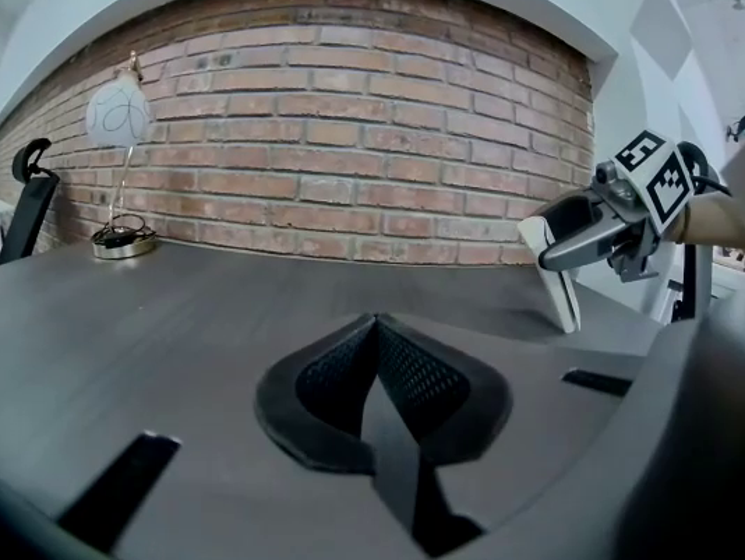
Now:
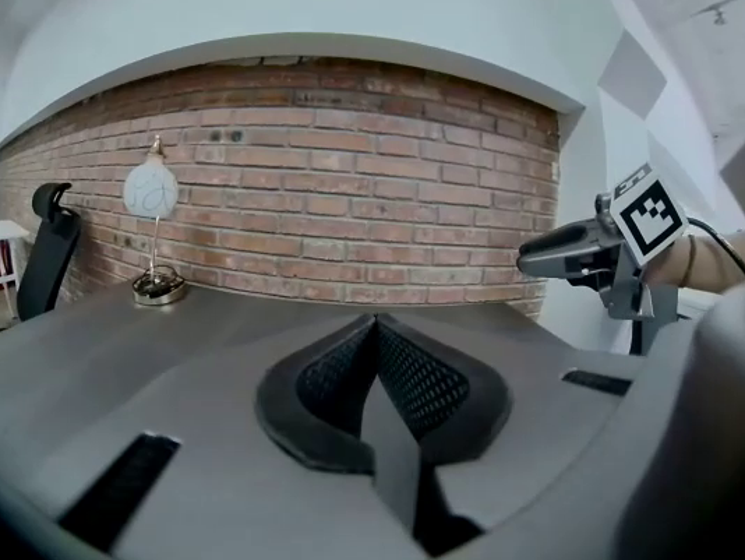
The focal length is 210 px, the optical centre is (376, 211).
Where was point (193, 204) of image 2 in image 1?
[171, 143]
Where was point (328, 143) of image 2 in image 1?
[335, 60]
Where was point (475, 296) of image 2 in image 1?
[511, 257]
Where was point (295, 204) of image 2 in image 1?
[291, 132]
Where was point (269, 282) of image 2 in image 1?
[257, 234]
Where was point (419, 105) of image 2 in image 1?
[443, 28]
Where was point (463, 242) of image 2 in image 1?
[500, 188]
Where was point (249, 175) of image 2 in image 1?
[236, 101]
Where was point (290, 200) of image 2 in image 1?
[286, 127]
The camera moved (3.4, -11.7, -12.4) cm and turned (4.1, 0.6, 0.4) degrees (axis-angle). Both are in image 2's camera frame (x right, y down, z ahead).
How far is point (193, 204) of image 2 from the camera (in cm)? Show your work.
Match in image 1: (171, 143)
Lens distortion: too large to triangulate
Estimated depth ≈ 52.0 cm
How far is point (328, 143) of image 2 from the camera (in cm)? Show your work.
Match in image 1: (335, 60)
Lens distortion: too large to triangulate
Estimated depth ≈ 55.2 cm
